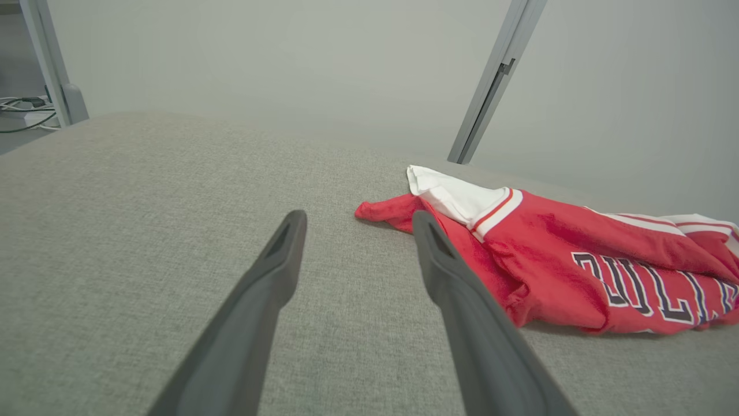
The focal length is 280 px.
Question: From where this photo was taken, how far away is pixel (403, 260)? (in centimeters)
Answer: 22.3

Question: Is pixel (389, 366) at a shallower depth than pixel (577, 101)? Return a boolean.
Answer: true

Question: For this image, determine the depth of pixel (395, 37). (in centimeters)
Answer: 58.5

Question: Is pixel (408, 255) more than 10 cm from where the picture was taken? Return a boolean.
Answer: true

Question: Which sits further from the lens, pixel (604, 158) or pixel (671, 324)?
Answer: pixel (604, 158)

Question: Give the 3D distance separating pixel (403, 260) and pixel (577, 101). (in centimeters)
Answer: 69.6

